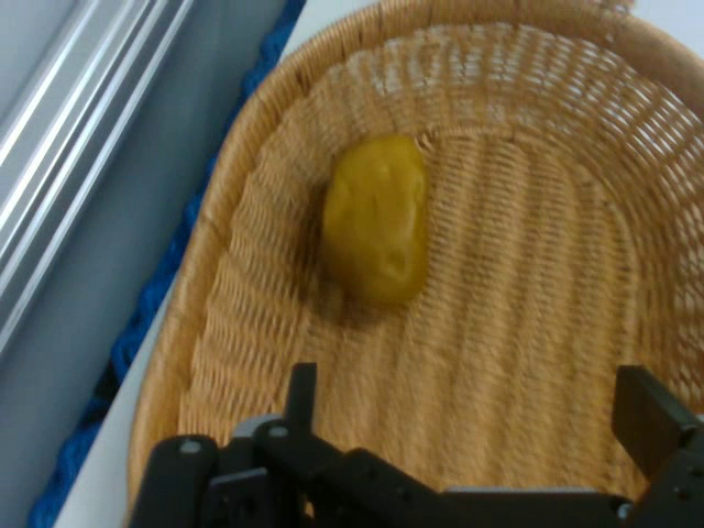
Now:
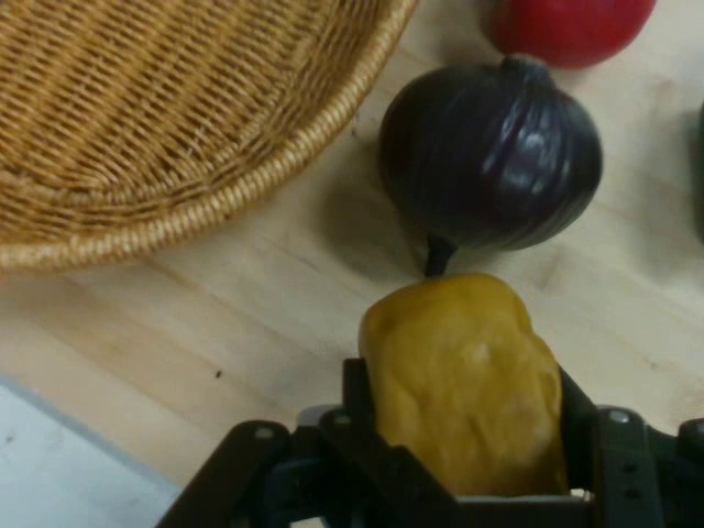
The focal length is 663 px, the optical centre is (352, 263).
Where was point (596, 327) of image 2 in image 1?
out of view
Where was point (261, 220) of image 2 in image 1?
out of view
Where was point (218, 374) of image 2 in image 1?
out of view
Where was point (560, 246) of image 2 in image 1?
out of view
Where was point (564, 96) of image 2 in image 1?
out of view
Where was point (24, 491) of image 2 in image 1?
out of view
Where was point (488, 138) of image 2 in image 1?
out of view
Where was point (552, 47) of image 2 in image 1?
out of view
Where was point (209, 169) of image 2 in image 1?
out of view
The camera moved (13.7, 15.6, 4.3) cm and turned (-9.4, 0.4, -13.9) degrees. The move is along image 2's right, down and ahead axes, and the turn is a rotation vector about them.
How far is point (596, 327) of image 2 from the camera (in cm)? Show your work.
Match in image 1: out of view, so can't triangulate
Estimated depth: about 28.2 cm
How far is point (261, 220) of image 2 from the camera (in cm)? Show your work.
Match in image 1: out of view, so can't triangulate
Estimated depth: about 29.2 cm
